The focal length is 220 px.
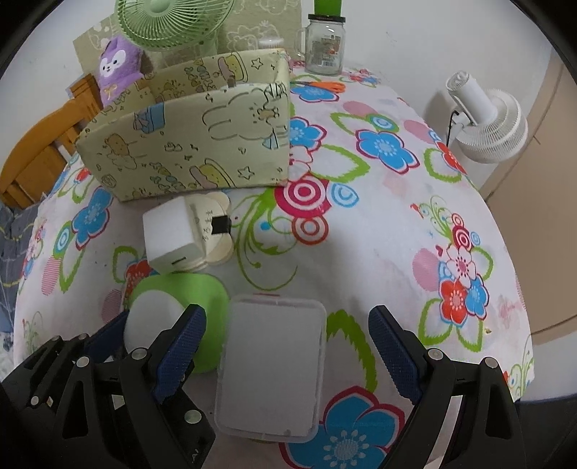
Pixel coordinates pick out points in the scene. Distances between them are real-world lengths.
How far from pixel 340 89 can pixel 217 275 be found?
0.365 m

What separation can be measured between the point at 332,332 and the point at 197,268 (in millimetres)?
110

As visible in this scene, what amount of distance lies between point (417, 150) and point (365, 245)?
0.173 m

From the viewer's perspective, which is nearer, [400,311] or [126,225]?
[400,311]

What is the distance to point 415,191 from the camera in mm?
198

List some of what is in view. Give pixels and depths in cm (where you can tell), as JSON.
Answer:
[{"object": "floral cloth", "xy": [379, 235], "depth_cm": 17.4}, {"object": "glass jar", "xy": [324, 47]}, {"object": "flat clear plastic box", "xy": [271, 364]}, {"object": "white fan", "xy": [486, 122]}]

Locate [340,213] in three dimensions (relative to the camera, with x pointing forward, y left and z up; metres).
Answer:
(0.185, -0.046, 0.029)

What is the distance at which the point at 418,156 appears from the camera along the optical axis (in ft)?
0.744

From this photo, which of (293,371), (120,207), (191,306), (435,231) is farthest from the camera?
(120,207)

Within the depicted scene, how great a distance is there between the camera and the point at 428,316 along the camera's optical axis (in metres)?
0.141

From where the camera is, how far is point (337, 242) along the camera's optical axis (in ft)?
0.564

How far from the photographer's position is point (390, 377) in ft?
0.403

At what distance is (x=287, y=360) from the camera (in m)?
0.130

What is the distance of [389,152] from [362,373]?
0.760ft

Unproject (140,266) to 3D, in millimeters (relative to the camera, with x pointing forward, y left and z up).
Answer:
(166, 130, -17)

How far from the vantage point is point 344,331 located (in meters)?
0.141

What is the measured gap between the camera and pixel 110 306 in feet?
0.485

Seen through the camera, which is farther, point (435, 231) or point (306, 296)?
point (435, 231)
